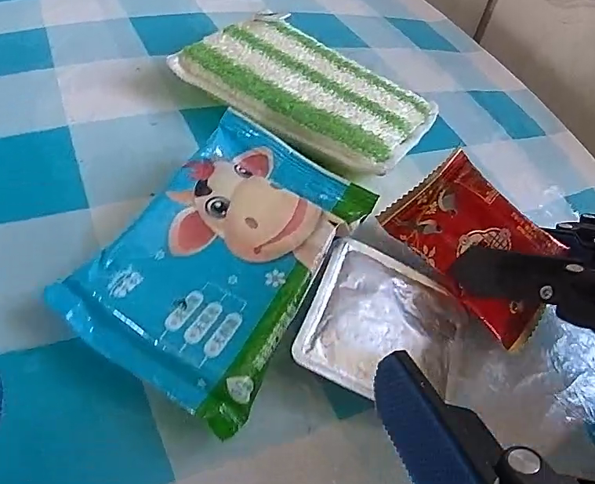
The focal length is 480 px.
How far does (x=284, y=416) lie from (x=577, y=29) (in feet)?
2.121

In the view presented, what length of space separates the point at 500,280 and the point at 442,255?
0.028 metres

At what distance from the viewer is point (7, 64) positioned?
225mm

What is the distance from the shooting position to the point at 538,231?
0.614 feet

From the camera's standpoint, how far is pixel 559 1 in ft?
1.765

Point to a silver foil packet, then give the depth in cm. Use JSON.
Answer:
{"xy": [375, 320], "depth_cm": 17.3}

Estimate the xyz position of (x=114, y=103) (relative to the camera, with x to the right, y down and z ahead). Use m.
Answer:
(-0.091, -0.071, 0.224)

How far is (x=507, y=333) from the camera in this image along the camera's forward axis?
0.592ft

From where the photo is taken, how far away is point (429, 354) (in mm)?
180

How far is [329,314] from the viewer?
168mm

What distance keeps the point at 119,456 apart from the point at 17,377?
0.137 ft

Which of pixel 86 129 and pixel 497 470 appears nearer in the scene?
pixel 497 470

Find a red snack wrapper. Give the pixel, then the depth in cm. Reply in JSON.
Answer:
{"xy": [462, 226], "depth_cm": 19.3}

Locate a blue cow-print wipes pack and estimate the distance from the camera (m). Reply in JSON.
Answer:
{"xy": [211, 265], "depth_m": 0.161}

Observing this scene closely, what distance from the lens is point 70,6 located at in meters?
0.283

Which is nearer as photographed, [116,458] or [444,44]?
[116,458]

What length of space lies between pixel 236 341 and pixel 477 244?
0.105m

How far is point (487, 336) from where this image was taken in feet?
0.646

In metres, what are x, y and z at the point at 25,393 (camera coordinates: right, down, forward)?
(-0.082, 0.049, 0.127)

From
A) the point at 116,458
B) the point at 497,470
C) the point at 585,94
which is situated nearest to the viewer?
the point at 497,470

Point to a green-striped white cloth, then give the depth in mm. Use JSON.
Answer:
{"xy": [297, 100], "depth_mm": 225}
